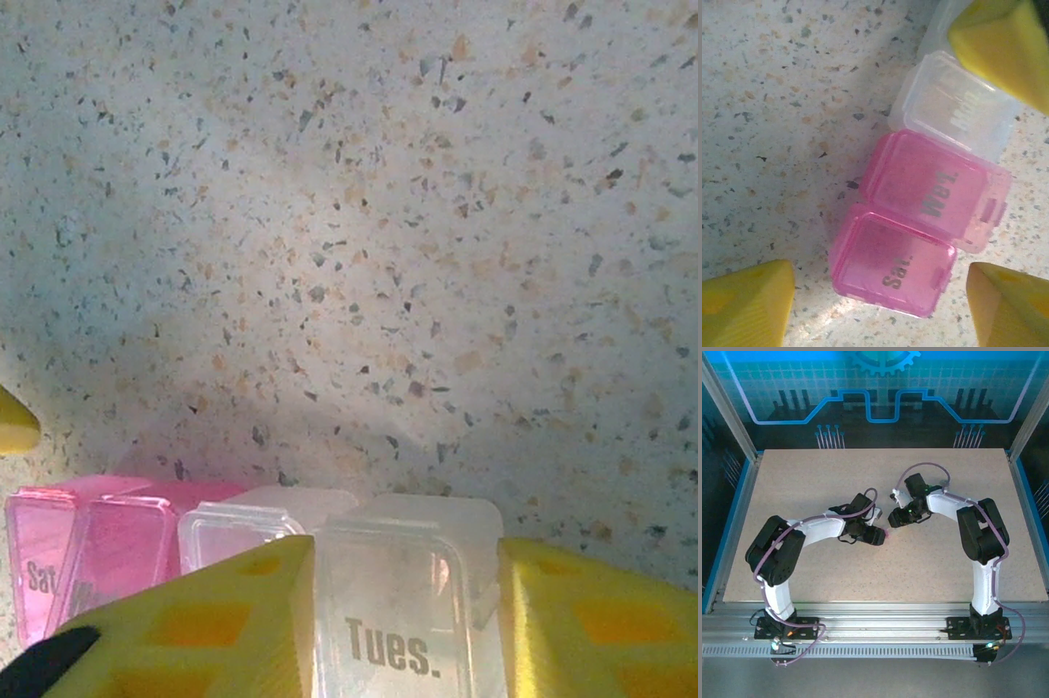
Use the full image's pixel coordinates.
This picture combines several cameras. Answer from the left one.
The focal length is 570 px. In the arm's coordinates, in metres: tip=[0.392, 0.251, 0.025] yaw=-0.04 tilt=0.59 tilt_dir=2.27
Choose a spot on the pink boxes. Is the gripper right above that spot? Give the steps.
Pink boxes: at (93, 553)
Spot straight below the gripper: (408, 566)
Error right in the picture: about -0.068 m
Error up in the picture: about -0.007 m (measured in the arm's xy plane; from this camera angle, the point appears above the landing spot)
Picture right, in the arm's axes = (cos(yaw), sin(yaw)) = (cos(-0.04), sin(-0.04)) = (0.999, -0.040)
Picture up, in the arm's axes = (-sin(yaw), cos(yaw)) = (0.040, 0.999)
Move = error right * picture right + error up * picture up = -0.068 * (0.999, -0.040) + (-0.007) * (0.040, 0.999) = (-0.068, -0.004) m
Goal = tip + move = (0.392, 0.251) + (-0.068, -0.004) = (0.324, 0.247) m
Length of the move = sqrt((-0.068)^2 + (-0.004)^2) = 0.068 m
Lined up (within 0.02 m)? 0.068 >= 0.02, so no
